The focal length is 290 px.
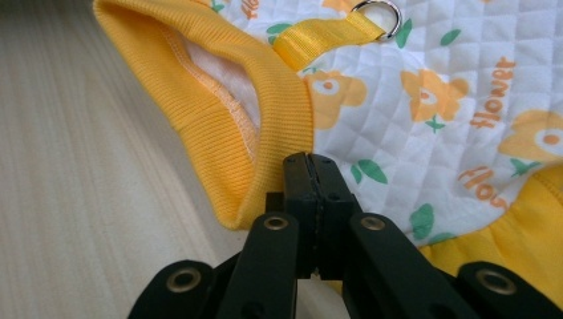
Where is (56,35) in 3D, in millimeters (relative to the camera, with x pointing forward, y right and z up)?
(179, -140, 77)

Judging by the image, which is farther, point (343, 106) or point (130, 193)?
point (130, 193)

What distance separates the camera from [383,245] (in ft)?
0.20

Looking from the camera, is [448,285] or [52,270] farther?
[52,270]

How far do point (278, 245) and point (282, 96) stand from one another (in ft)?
0.17

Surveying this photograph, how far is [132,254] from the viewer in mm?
119

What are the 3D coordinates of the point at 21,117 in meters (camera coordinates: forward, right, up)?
(0.154, -0.139, 0.022)

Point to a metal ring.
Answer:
(380, 15)

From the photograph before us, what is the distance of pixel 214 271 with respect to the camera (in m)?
0.06

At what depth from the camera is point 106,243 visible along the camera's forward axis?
0.399 ft

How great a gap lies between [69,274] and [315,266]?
0.345ft

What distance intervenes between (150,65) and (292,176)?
0.07 m

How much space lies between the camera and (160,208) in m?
0.13

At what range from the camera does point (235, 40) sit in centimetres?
11.2

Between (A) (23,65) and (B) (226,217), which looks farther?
(A) (23,65)

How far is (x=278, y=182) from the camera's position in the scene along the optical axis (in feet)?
0.31

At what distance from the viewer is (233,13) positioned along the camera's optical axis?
0.16m

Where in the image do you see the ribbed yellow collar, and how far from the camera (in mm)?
[226,113], 102 mm

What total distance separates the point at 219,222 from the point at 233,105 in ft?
0.15
